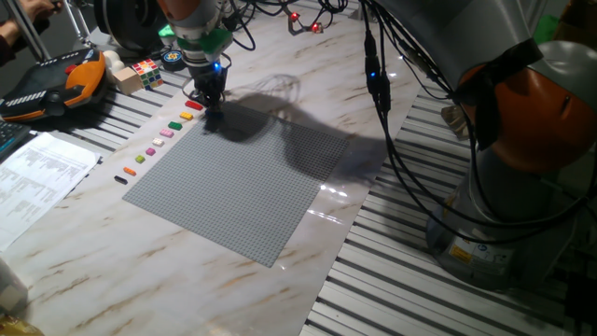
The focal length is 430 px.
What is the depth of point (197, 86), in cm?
101.2
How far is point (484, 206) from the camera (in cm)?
67.0
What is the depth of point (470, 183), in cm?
69.2
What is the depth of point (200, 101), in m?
1.02
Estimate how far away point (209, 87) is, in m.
1.02
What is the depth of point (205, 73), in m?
0.97
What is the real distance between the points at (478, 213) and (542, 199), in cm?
9.2
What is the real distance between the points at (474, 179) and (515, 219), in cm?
8.5
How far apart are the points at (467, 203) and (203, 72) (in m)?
0.62
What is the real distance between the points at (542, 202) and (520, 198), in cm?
3.1
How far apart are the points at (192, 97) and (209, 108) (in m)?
0.08
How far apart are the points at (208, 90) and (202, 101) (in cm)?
3.0
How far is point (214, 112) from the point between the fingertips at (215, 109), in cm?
1.3
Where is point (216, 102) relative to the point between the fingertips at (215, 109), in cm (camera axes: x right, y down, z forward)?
0.9, -1.7, -1.9
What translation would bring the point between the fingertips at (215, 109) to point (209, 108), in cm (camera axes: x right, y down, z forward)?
-0.9, 0.1, -2.6
